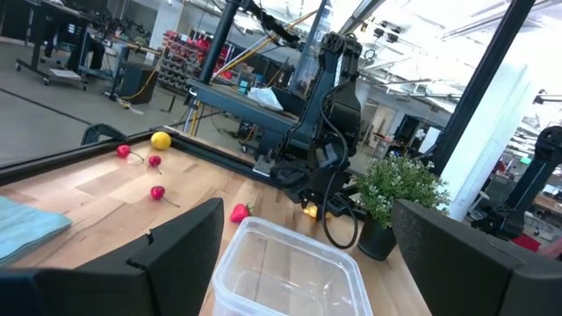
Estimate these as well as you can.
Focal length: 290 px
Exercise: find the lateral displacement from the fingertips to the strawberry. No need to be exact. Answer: left 0.09 metres
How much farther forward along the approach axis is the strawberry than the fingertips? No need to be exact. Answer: 0.37 metres
